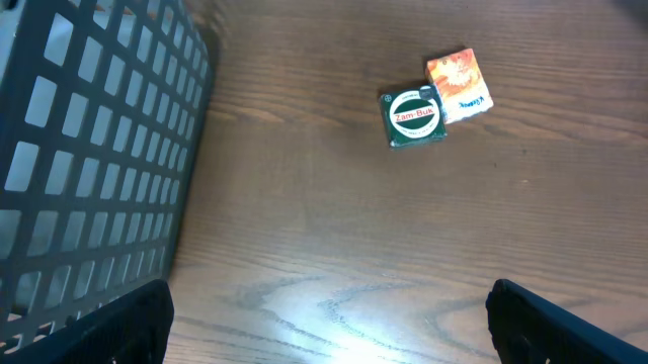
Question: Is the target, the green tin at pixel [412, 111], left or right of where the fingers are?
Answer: right

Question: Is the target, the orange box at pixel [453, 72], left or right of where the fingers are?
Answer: right

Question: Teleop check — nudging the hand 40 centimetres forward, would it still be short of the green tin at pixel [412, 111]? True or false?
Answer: False

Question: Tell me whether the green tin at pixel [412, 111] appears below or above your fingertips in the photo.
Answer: Above

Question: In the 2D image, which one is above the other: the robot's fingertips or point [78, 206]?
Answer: Point [78, 206]

